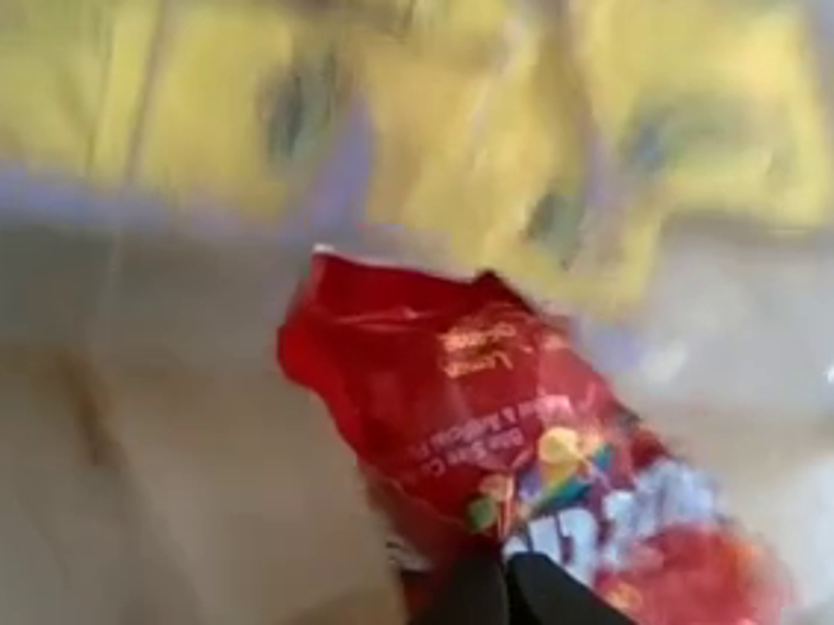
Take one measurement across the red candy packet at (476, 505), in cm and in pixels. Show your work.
Actual span: about 3.7 cm
Endpoints: (404, 573), (606, 383)
Apparent span = sqrt((606 - 404)^2 + (573 - 383)^2) = 277 px
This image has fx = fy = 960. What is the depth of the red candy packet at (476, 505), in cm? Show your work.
Depth = focal length * actual span / apparent span = 960 * 3.7 / 277 = 12.8 cm
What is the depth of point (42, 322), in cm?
15.7
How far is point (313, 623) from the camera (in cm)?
15.4
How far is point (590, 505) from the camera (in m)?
0.124
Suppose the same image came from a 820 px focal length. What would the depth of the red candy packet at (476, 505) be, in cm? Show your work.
Depth = focal length * actual span / apparent span = 820 * 3.7 / 277 = 11.0 cm
